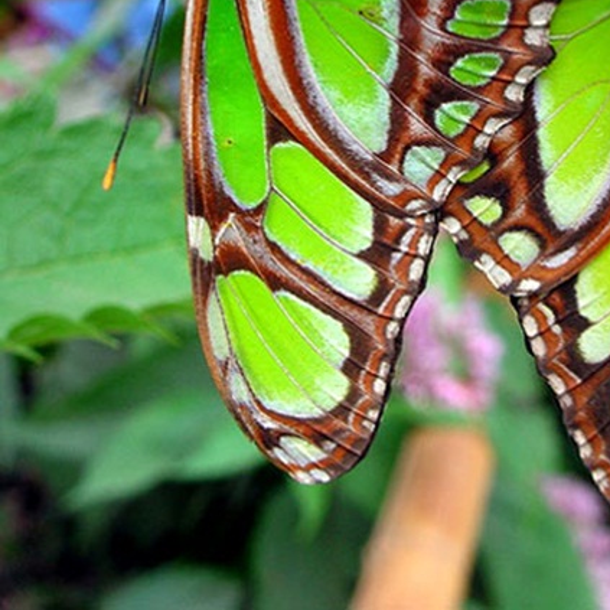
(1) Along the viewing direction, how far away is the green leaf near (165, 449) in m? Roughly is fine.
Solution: 0.28
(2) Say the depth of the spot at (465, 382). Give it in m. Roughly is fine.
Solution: 0.28
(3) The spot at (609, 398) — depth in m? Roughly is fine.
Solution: 0.19
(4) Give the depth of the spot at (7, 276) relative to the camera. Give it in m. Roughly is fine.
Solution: 0.21
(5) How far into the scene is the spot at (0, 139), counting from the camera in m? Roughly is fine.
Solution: 0.21
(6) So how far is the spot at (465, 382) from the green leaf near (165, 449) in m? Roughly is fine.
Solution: 0.05
